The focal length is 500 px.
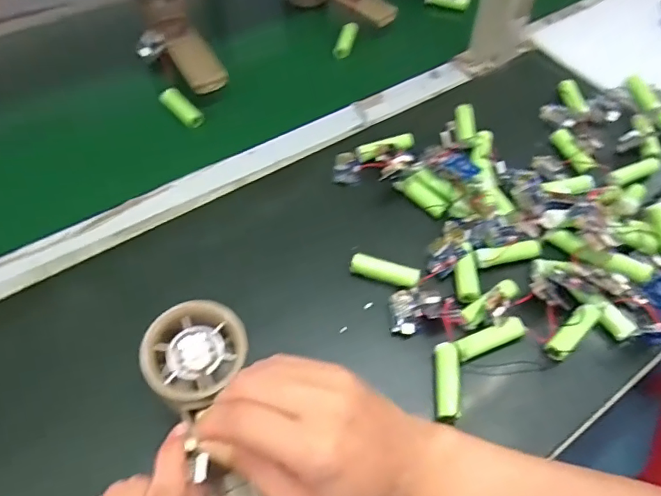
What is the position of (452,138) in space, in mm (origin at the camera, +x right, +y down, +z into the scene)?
(110, -98, 451)

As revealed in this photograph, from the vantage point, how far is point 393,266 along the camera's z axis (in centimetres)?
37.7

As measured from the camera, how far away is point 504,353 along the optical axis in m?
0.35

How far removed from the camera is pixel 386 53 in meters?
0.67

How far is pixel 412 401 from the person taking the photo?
1.103 feet

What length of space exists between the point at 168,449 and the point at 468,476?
0.516 feet

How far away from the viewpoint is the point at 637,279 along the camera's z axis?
0.37m

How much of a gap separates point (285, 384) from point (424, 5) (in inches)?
22.23

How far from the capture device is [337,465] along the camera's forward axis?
0.734ft

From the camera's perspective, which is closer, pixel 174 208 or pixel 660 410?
pixel 174 208

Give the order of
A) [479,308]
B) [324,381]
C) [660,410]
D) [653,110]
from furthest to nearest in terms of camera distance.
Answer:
[660,410], [653,110], [479,308], [324,381]

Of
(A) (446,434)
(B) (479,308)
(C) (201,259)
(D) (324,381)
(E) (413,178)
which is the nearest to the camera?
(D) (324,381)

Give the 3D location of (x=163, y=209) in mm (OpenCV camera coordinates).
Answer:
(-136, -31, 410)

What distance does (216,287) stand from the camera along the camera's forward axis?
1.242 feet

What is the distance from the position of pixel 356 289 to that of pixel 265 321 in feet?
0.24

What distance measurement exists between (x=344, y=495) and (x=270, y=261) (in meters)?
0.20

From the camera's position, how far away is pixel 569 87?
513mm

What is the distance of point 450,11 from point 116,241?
19.78 inches

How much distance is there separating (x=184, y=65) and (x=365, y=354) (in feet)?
1.09

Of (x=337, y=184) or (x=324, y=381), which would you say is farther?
(x=337, y=184)

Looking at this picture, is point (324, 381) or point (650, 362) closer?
point (324, 381)

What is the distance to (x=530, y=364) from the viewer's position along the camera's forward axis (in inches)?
13.86

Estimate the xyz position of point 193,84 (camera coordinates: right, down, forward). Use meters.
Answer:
(-0.131, -0.157, 0.481)
